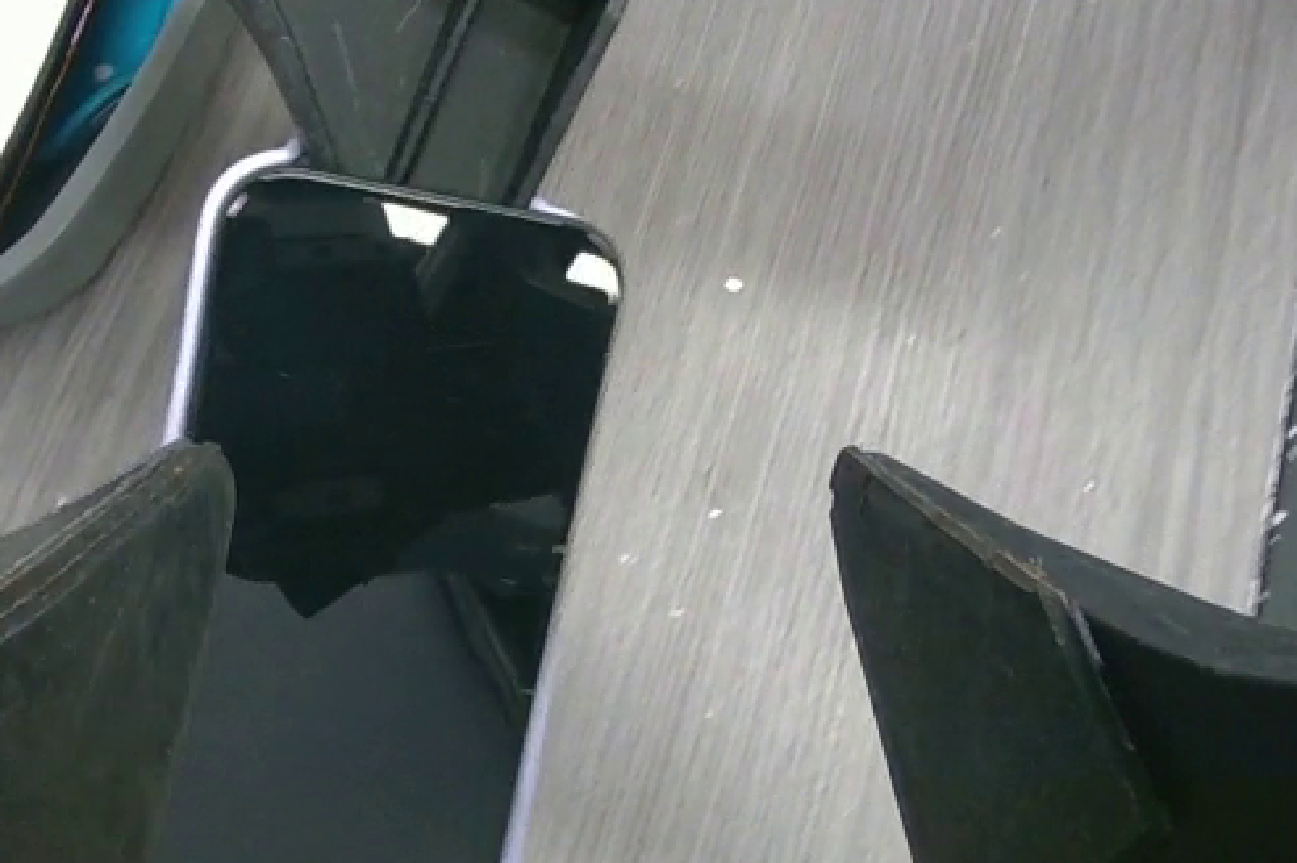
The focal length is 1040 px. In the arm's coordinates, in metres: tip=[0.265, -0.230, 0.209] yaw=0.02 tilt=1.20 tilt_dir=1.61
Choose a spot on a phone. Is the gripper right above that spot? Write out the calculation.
Phone: pixel (390, 351)
Spot straight below the gripper: (545, 515)
Gap right in the image ≈ -0.025 m
Gap up in the image ≈ 0.026 m
Image right, in the arm's axes = (cos(yaw), sin(yaw)) = (cos(0.02), sin(0.02)) = (1.000, 0.020)
Image up, in the arm's axes = (-sin(yaw), cos(yaw)) = (-0.020, 1.000)
Move = gap right × image right + gap up × image up = -0.025 × (1.000, 0.020) + 0.026 × (-0.020, 1.000) = (-0.026, 0.025) m
Target = tip + move = (0.265, -0.230) + (-0.026, 0.025) = (0.239, -0.205) m
Length of the move = √((-0.026)² + 0.025²) = 0.036 m
Lined up (within 0.02 m)? 0.036 ≥ 0.02, so no
